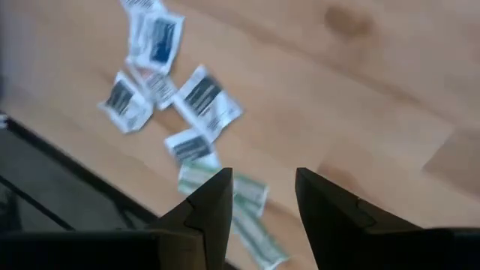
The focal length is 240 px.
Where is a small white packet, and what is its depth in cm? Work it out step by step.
Location: (204, 103)
Edges: (185, 83), (226, 125)
Size in the image = √((226 - 185)² + (125 - 83)²) = 59 px
Real size ≈ 5.4 cm
Distance from the camera = focal length · real size / size in the image = 240 · 5.4 / 59 = 22.0 cm
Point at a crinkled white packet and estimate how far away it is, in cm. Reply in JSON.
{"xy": [160, 26], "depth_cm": 21.4}
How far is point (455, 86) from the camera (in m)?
0.159
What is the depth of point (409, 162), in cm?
18.0
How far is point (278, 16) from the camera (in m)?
0.183
